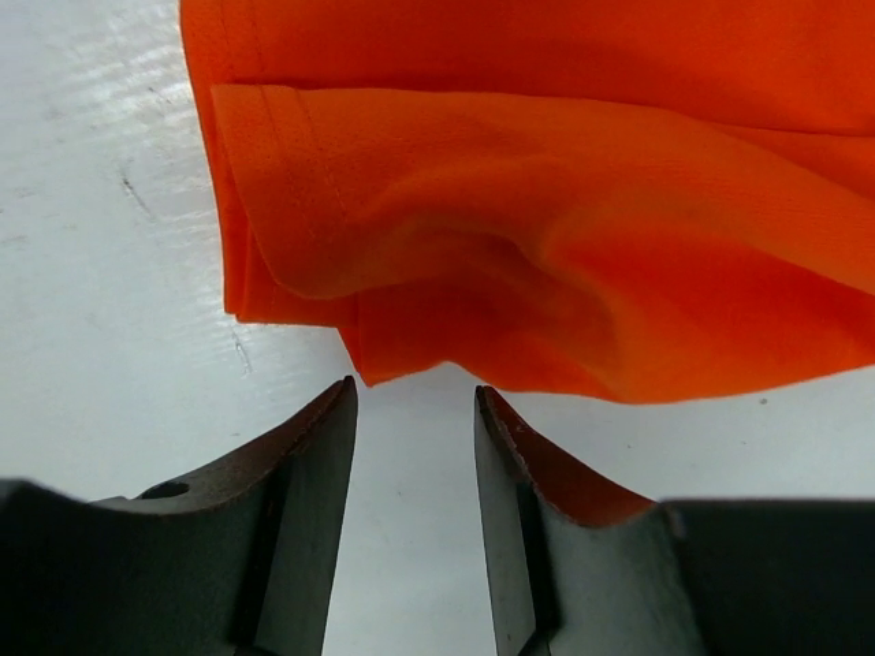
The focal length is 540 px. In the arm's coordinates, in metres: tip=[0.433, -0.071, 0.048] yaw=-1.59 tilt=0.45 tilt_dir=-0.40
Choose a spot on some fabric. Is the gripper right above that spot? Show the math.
Fabric: at (603, 198)
Going straight down, the gripper lands at: (405, 357)
Error right in the image ≈ 0.037 m
Error up in the image ≈ 0.058 m
Image right, in the arm's axes = (cos(yaw), sin(yaw)) = (cos(-1.59), sin(-1.59)) = (-0.019, -1.000)
Image up, in the arm's axes = (-sin(yaw), cos(yaw)) = (1.000, -0.019)
Move = error right × image right + error up × image up = 0.037 × (-0.019, -1.000) + 0.058 × (1.000, -0.019) = (0.057, -0.038) m
Goal = tip + move = (0.433, -0.071) + (0.057, -0.038) = (0.490, -0.109) m
Length of the move = √(0.057² + (-0.038)²) = 0.069 m
Lined up (within 0.02 m)? 0.069 ≥ 0.02, so no
